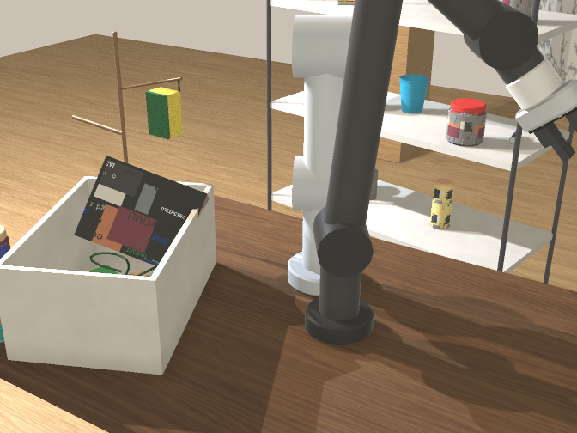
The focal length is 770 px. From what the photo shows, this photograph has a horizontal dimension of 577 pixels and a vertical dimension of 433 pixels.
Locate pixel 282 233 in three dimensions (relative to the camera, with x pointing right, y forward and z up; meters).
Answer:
(-0.014, 1.678, -0.036)

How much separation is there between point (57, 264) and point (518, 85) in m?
0.844

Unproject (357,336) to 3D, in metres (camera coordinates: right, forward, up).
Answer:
(0.115, 1.291, -0.199)

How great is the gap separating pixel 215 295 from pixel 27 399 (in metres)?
1.227

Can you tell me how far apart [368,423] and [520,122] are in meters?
0.528

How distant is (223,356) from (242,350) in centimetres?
3.6

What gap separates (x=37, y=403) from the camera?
2.361 metres

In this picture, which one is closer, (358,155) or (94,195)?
(358,155)

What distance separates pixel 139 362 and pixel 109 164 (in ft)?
1.226

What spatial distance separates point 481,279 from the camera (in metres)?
1.499

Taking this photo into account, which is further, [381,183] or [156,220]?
[381,183]

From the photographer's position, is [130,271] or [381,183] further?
[381,183]

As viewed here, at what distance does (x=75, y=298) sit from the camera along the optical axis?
117.7 cm

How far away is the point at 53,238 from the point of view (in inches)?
53.89

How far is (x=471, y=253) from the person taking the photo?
199.8 centimetres

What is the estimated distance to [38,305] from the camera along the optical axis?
1193mm

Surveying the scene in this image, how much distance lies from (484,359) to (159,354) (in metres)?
0.522

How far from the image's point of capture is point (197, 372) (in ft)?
4.009

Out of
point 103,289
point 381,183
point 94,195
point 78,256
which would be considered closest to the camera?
point 103,289

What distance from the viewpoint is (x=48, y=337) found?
1216 millimetres

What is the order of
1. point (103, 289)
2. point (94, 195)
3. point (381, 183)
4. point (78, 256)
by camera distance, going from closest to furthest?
point (103, 289), point (94, 195), point (78, 256), point (381, 183)

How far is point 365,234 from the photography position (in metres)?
1.217

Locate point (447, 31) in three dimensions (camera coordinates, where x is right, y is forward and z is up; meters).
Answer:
(0.364, 1.778, 0.423)
